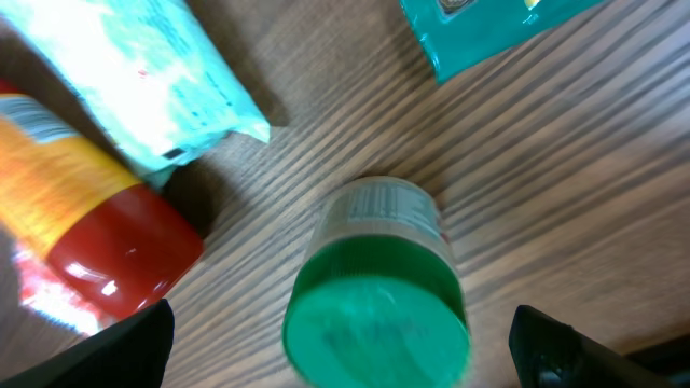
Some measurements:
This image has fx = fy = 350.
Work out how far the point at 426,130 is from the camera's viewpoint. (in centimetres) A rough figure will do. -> 17 cm.
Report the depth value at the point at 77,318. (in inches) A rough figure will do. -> 9 in.
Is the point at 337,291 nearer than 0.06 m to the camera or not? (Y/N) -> N.
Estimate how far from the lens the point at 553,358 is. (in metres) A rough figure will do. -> 0.08 m.
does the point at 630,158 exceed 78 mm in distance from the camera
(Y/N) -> Y.
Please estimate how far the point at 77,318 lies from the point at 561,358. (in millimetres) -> 263 mm.
